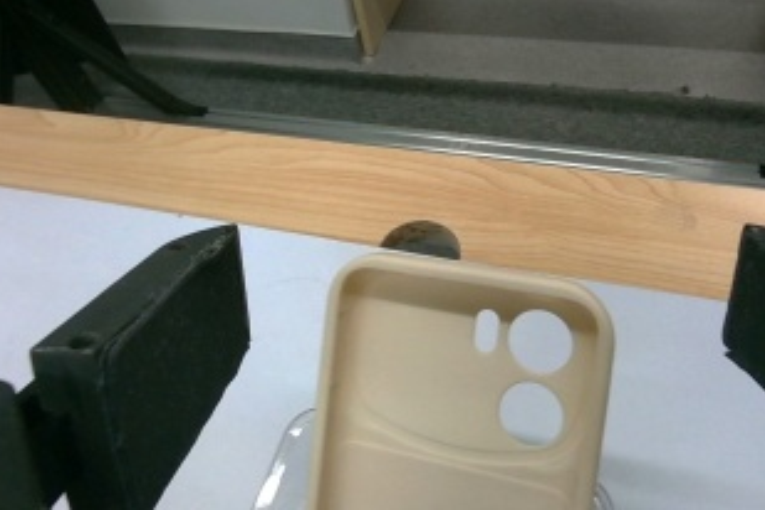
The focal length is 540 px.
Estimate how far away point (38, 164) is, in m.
0.410
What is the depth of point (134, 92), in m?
1.387
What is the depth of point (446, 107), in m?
1.373
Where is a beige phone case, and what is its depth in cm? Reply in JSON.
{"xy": [417, 449], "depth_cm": 15.9}
